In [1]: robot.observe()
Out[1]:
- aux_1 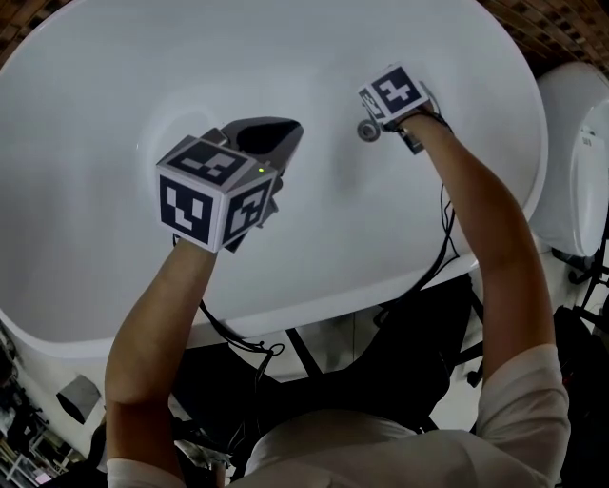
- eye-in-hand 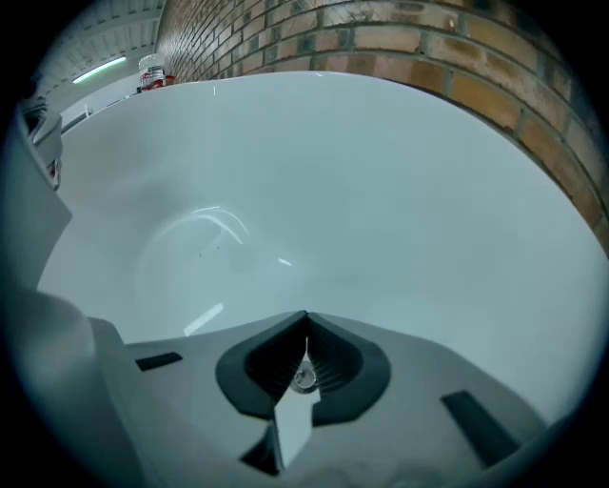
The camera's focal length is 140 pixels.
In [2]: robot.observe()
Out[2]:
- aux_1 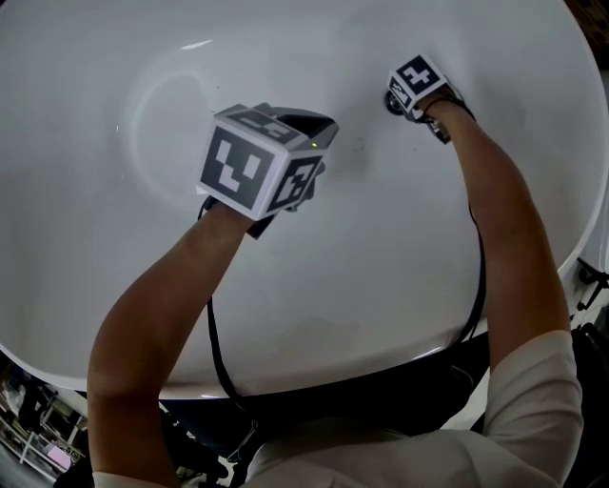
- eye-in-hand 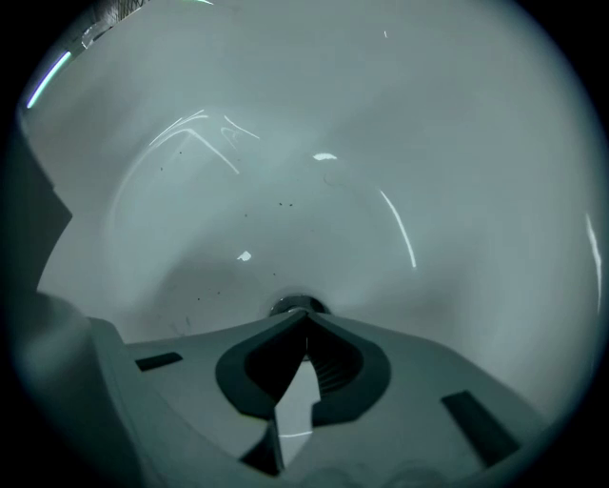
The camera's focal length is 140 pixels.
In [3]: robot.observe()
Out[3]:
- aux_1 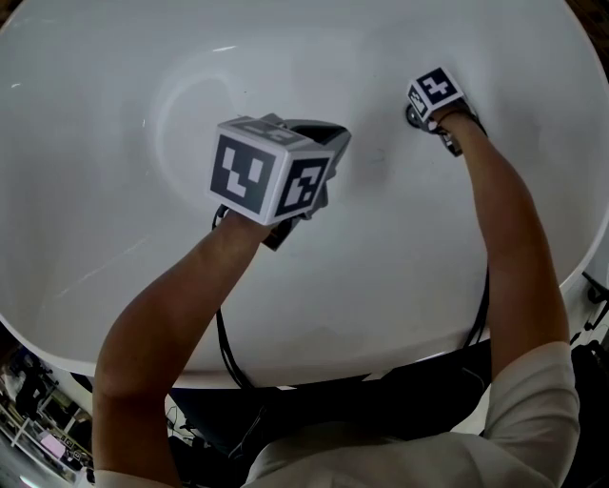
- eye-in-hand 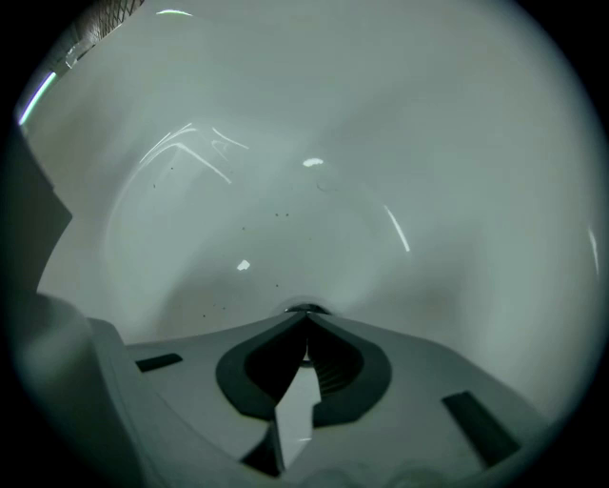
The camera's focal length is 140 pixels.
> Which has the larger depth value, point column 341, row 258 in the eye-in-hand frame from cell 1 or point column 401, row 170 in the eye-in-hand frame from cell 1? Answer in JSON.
{"estimate": "point column 341, row 258 in the eye-in-hand frame from cell 1"}
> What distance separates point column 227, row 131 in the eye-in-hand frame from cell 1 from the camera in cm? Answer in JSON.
{"estimate_cm": 32.4}
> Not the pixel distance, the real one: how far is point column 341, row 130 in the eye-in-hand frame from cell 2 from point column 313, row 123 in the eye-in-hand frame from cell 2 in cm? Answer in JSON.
{"estimate_cm": 4.1}
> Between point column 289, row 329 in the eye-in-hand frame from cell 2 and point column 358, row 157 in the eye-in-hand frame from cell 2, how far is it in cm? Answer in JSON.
{"estimate_cm": 16.2}
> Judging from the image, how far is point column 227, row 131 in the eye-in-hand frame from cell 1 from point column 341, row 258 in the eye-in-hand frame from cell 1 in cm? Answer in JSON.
{"estimate_cm": 46.1}
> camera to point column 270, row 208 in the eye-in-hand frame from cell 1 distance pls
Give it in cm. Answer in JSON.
{"estimate_cm": 35.4}
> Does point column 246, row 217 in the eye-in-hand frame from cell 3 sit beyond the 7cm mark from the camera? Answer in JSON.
{"estimate": true}
